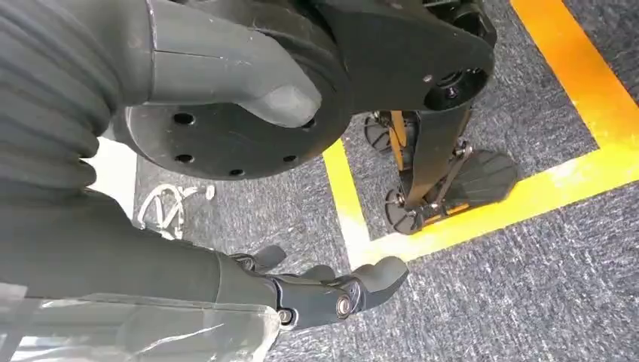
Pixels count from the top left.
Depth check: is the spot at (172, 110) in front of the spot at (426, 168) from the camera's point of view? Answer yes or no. yes
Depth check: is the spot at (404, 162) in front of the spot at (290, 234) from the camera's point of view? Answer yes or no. yes
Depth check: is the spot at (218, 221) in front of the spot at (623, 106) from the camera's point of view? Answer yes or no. no
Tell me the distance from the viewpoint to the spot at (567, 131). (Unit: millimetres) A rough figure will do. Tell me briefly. Close to 545 millimetres.
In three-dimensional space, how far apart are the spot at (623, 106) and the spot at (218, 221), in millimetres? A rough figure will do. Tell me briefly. About 1016 millimetres.
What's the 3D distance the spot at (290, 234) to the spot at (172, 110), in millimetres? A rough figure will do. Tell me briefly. Best guess: 750 millimetres.
